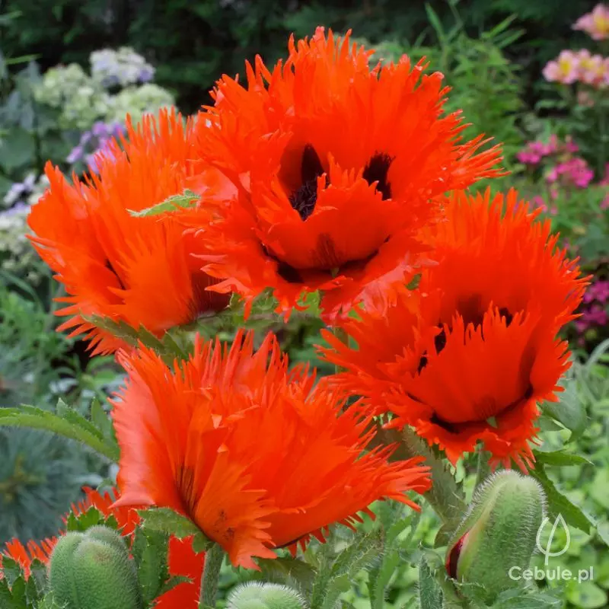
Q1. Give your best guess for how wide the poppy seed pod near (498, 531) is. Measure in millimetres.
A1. 25 mm

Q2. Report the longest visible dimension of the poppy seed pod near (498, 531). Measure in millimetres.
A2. 39 mm

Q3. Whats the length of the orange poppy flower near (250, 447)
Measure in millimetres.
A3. 103 mm

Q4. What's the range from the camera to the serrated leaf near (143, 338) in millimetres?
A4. 478 mm

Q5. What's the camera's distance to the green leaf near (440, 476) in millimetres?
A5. 469 mm

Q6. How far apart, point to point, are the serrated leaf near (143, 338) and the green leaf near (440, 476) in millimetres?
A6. 122 mm

